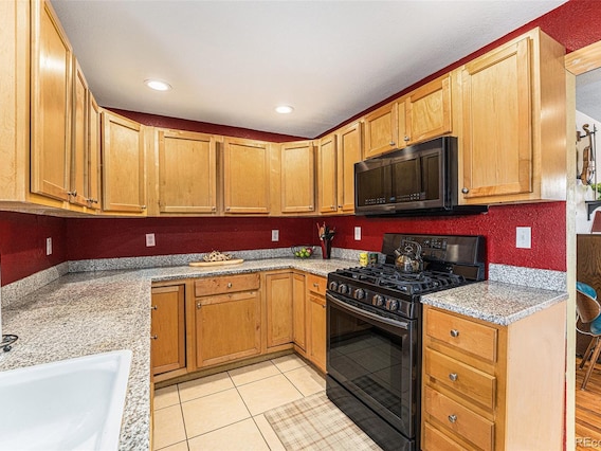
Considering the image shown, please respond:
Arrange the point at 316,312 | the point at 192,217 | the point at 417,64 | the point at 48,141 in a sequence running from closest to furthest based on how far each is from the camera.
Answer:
the point at 48,141
the point at 417,64
the point at 316,312
the point at 192,217

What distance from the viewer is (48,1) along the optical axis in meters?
1.19

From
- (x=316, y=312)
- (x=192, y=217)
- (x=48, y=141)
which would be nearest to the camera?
(x=48, y=141)

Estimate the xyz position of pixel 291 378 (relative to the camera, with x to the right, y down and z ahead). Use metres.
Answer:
(-0.08, 1.34, 2.65)

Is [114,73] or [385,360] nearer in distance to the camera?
[385,360]

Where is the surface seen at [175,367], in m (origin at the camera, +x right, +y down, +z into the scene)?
(-1.04, 1.19, 2.54)

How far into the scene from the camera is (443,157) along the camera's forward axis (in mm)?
1865

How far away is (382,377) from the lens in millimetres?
1845

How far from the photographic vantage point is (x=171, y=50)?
6.44ft

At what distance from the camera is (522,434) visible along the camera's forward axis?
1.37m

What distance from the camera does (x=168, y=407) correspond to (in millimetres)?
2277

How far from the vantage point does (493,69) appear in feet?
5.47

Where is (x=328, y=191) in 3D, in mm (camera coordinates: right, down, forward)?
(291, -354, 3107)

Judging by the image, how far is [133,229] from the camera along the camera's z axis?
2993mm

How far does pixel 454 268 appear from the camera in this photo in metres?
2.10

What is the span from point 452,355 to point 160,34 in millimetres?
2403

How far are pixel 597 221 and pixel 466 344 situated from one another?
3189 mm

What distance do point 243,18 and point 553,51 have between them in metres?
1.66

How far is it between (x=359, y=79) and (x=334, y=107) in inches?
22.1

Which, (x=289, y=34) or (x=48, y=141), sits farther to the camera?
(x=289, y=34)

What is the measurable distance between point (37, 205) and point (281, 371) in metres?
2.30

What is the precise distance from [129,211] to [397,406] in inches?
95.7

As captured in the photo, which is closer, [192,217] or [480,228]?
[480,228]
